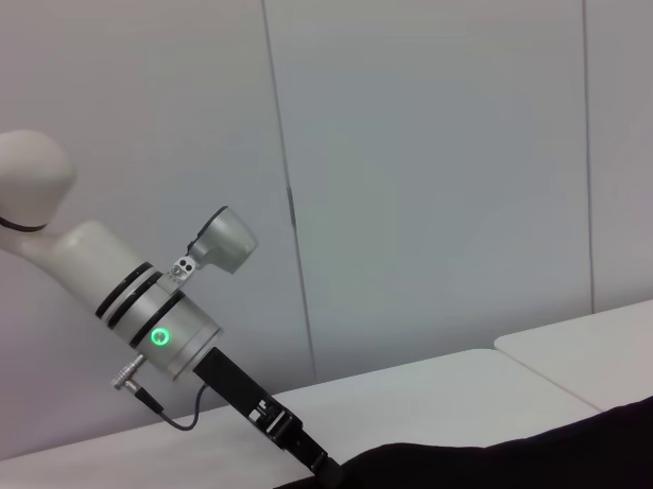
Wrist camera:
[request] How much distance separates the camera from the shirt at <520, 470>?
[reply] About 0.511 metres.
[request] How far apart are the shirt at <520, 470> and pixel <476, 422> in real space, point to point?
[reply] About 0.096 metres.
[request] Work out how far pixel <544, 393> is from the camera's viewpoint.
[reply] About 0.647 metres.
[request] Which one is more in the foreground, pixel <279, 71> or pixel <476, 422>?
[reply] Pixel <476, 422>.
